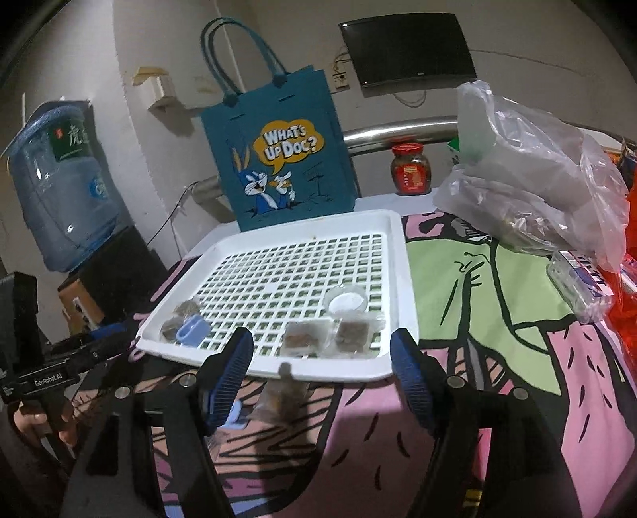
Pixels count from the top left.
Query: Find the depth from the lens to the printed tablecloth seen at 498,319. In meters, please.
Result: 0.170
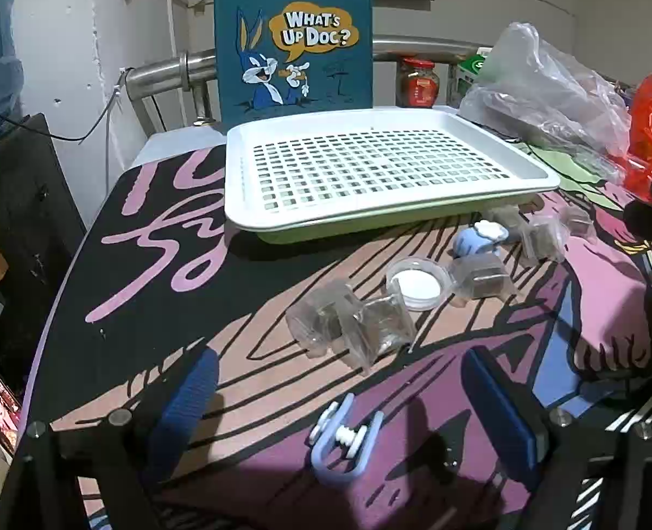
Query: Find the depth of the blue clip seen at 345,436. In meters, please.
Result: 0.131
